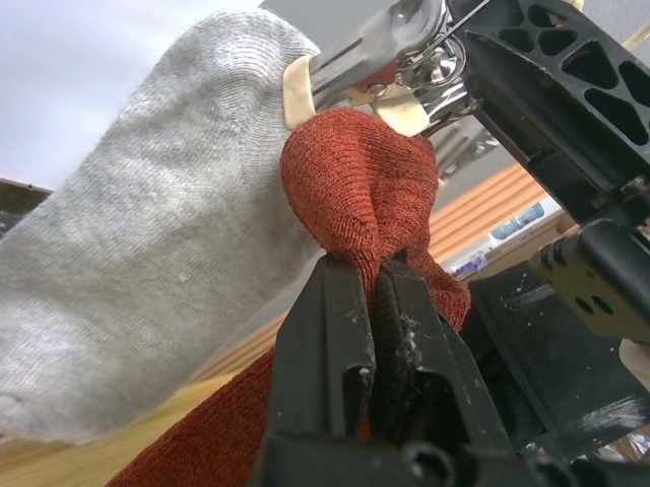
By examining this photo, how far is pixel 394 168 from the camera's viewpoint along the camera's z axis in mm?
105

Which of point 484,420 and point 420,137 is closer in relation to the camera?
point 484,420

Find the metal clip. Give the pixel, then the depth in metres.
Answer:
(412, 76), 0.114 metres

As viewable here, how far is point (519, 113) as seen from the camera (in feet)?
0.35

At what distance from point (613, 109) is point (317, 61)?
0.259ft

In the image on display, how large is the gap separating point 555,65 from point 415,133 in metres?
0.04

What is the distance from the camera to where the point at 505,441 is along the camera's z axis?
6.0cm

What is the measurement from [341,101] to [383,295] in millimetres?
66

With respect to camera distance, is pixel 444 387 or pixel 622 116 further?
pixel 622 116

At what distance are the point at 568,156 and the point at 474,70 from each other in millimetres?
34

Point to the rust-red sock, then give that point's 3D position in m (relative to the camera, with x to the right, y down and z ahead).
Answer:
(355, 183), at (0.007, -0.014, 0.093)

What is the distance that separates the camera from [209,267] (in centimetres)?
13.0

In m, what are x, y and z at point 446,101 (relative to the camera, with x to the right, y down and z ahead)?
(0.035, -0.042, 0.117)

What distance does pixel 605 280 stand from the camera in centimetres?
9.7

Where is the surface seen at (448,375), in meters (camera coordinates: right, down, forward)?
(0.019, 0.020, 0.062)

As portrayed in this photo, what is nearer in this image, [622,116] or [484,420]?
[484,420]

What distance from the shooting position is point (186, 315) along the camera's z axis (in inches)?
5.34

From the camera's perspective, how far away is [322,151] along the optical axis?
3.83 inches

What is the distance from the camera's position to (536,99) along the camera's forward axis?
10.5 centimetres
